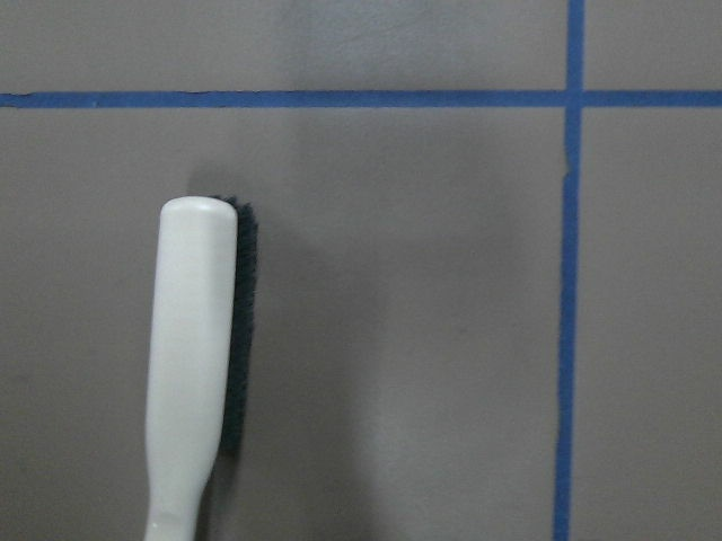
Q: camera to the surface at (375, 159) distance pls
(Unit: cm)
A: approximately 31.6 cm
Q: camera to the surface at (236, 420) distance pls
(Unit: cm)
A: approximately 31.9 cm
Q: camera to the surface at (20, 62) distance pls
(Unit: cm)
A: approximately 32.2 cm
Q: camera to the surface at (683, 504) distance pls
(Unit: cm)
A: approximately 31.2 cm
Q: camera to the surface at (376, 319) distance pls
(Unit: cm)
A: approximately 31.7 cm
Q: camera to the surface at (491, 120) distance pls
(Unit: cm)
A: approximately 31.3 cm
